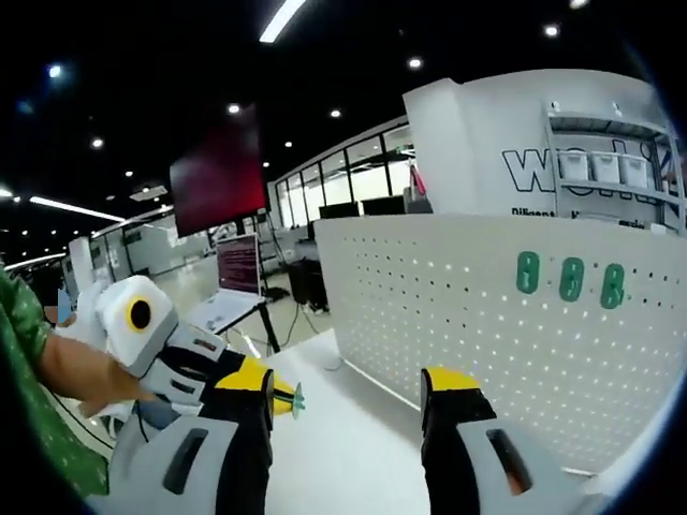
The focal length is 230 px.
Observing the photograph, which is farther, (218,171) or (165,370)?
(218,171)

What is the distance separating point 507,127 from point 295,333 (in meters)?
3.231

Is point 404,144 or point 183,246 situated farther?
point 183,246

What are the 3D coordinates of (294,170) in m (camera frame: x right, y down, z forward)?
(-1.415, -2.585, 5.646)

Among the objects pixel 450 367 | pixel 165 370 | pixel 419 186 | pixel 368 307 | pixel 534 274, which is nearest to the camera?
pixel 165 370

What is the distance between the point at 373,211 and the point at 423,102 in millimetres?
2132

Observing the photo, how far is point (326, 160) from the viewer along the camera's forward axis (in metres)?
4.852

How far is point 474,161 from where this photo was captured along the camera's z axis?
80.66 inches

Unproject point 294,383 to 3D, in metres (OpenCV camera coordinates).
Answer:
(-0.133, 0.300, 0.511)

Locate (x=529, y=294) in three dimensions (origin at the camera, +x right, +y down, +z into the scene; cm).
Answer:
(19.1, 3.0, 17.9)

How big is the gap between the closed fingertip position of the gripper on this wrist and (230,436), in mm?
92

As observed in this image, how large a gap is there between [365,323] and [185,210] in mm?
855

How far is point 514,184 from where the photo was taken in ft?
6.025

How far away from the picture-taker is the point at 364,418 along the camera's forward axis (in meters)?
0.380

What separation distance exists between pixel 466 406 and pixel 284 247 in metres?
5.016

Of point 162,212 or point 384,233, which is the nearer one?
point 384,233

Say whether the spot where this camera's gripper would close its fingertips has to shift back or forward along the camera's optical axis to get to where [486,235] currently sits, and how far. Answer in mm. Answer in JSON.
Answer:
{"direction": "forward", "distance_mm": 80}

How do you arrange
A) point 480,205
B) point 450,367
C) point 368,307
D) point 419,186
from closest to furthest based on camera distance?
1. point 450,367
2. point 368,307
3. point 480,205
4. point 419,186

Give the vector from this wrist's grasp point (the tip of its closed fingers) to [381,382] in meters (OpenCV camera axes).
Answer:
(0.067, 0.209, 0.334)

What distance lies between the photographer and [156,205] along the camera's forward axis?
14.027 feet

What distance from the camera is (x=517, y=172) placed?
5.755ft

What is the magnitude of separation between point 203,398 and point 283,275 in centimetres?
434.4

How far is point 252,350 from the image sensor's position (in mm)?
2079

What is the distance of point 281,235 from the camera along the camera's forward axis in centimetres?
499.6

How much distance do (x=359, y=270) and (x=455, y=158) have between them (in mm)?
2381

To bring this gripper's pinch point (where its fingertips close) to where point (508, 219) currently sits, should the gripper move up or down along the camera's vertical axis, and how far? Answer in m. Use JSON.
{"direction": "up", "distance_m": 0.102}

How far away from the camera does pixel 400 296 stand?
1.127ft
